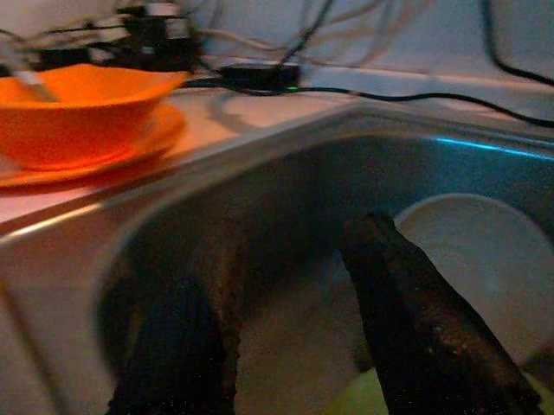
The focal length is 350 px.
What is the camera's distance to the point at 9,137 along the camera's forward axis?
0.22 m

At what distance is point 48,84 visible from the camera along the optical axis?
1.072ft

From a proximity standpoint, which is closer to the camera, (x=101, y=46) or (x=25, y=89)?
(x=25, y=89)

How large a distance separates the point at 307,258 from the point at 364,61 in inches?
11.36

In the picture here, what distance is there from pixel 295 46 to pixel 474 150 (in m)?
0.33

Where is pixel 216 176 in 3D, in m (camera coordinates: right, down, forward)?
(-0.045, -0.022, 0.272)

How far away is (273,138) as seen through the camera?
337 mm

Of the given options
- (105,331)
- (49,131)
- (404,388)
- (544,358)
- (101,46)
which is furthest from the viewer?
(101,46)

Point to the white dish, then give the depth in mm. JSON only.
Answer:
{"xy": [485, 251], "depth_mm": 328}

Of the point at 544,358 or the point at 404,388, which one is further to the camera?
the point at 544,358

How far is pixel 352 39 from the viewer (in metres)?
0.47

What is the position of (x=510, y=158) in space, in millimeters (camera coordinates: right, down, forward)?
(215, -42, 310)

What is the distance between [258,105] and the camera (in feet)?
1.52

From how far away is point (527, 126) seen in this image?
34.5cm

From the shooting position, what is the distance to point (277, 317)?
0.35 m

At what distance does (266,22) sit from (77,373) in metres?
0.57

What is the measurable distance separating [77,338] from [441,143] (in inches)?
13.35

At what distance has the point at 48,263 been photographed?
170 millimetres
